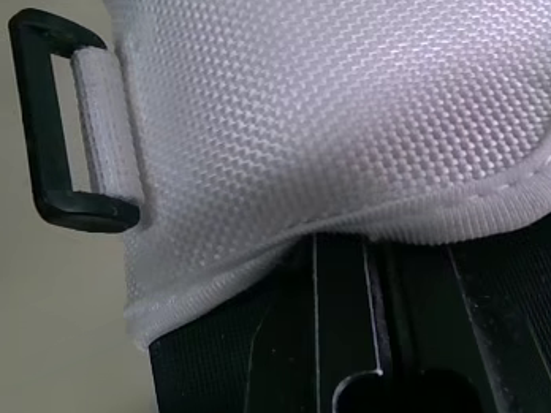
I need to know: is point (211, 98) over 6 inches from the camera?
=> no
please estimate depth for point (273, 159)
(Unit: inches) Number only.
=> 3.0
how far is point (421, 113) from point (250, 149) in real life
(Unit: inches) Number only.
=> 0.9
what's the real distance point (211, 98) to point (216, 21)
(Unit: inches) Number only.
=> 0.4
